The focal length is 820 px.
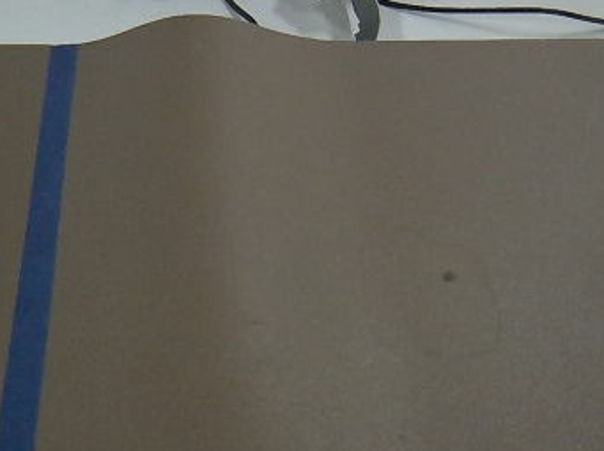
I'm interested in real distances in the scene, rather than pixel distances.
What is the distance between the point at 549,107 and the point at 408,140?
0.057 meters

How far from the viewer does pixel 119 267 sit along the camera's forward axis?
0.240 meters

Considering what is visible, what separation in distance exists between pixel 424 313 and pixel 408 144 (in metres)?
0.072

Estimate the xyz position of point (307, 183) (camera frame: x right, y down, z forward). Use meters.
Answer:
(0.002, -0.014, 0.270)

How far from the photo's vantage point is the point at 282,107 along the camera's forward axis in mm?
294

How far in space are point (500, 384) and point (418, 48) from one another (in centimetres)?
15.0

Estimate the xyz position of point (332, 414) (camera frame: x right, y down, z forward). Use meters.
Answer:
(0.008, 0.049, 0.212)

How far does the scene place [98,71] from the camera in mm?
299

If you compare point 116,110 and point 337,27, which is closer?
point 116,110

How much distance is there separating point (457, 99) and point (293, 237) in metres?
0.092

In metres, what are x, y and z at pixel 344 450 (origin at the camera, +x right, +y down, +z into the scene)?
(0.011, 0.057, 0.206)

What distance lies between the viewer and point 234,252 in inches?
9.73

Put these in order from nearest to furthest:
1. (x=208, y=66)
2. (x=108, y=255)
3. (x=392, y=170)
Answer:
(x=108, y=255)
(x=392, y=170)
(x=208, y=66)

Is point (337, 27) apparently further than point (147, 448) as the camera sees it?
Yes

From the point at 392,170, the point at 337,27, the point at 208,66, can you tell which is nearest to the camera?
the point at 392,170

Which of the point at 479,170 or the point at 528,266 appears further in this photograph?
the point at 479,170

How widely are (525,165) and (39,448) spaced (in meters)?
0.180

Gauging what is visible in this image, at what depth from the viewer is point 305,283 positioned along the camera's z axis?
241 millimetres

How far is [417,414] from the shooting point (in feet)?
0.704

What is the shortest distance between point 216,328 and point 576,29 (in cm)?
39.3

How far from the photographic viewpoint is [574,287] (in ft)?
0.817

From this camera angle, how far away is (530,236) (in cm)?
26.2

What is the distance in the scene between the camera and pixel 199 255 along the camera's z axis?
0.245m
